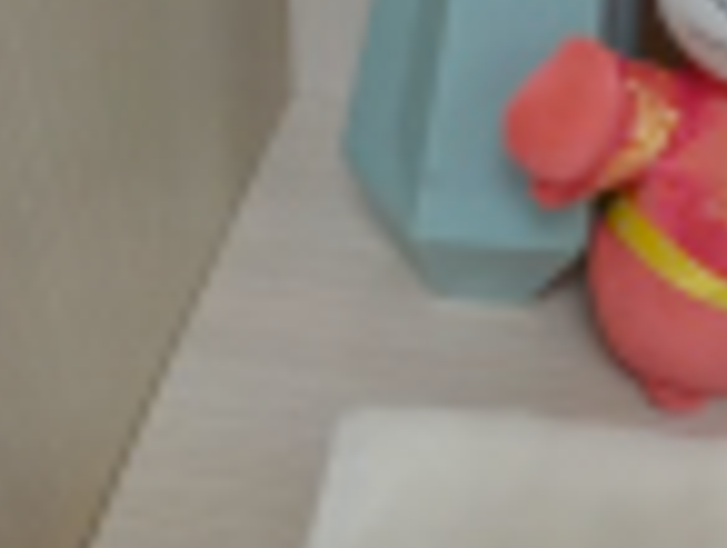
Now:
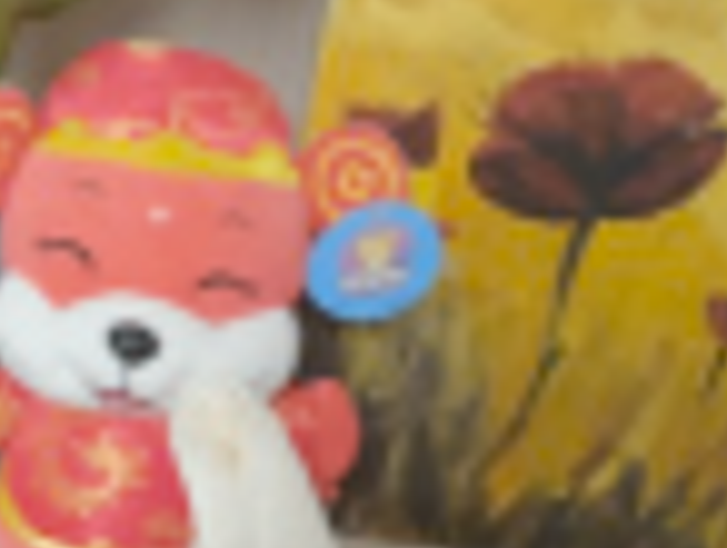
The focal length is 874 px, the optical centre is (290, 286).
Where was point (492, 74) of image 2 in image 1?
out of view
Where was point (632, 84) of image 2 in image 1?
out of view
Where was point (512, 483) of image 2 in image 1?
out of view
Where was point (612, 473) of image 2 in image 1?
out of view
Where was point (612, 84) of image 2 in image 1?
out of view
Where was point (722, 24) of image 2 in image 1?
out of view
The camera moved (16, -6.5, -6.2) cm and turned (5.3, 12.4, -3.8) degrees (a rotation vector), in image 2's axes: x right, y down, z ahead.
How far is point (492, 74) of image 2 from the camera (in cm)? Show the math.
Match in image 1: out of view, so can't triangulate
Estimated depth: about 31.2 cm
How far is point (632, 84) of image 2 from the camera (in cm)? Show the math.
Match in image 1: out of view, so can't triangulate
Estimated depth: about 30.8 cm
